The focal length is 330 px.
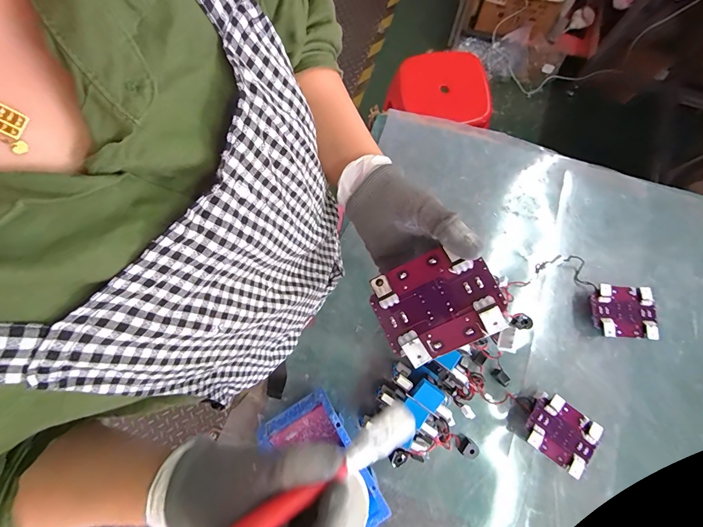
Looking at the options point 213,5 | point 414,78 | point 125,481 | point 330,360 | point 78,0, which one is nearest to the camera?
point 78,0

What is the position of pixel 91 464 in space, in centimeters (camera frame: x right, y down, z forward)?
(-20.3, 15.6, 25.6)

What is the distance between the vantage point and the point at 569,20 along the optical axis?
149.6 cm

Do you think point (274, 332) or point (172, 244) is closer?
point (172, 244)

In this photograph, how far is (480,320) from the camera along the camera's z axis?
0.864 feet

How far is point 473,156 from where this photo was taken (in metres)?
0.645

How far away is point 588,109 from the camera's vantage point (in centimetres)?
157.8

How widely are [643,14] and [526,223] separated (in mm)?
1268

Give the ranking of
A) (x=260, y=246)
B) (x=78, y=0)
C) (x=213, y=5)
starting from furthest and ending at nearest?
1. (x=260, y=246)
2. (x=213, y=5)
3. (x=78, y=0)

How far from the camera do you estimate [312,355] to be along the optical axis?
1.800ft

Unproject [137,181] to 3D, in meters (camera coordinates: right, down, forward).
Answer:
(-0.108, -0.041, 0.166)

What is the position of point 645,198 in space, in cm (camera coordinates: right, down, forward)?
(55.9, -12.4, 62.7)

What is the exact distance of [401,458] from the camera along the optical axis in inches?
17.85

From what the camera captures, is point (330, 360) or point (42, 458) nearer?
point (42, 458)

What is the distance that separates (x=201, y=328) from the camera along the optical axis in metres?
0.202

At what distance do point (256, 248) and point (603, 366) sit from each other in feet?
1.956

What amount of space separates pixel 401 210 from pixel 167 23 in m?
0.191

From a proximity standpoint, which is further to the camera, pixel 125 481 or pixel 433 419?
pixel 433 419

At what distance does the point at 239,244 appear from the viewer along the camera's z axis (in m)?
0.202

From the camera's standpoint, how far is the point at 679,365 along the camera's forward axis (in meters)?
0.530

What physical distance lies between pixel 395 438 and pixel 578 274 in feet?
1.620

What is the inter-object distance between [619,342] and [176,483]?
0.642 metres

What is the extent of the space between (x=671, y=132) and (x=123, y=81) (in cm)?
202.6
